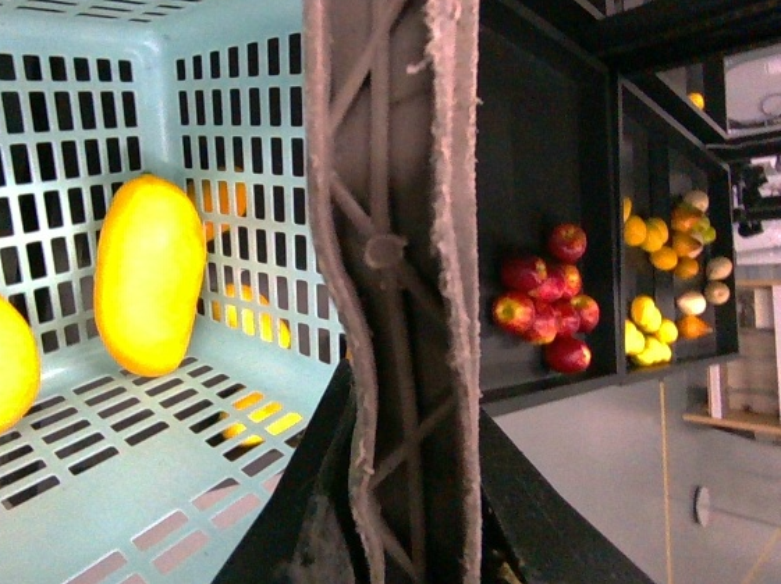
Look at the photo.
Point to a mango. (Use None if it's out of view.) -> (149, 273)
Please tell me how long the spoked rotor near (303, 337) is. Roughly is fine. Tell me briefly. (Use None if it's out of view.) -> None
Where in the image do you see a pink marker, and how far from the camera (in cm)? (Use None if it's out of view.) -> None
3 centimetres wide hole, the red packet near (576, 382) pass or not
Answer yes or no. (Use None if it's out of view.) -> None
